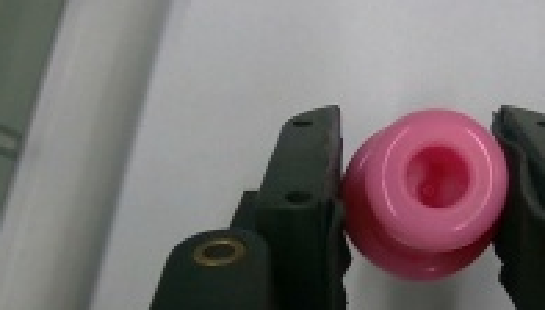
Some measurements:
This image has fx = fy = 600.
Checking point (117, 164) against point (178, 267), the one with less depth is point (178, 267).
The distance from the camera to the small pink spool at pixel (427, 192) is 89 mm.
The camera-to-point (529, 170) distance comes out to 82 mm.
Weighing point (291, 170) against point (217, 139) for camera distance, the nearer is point (291, 170).
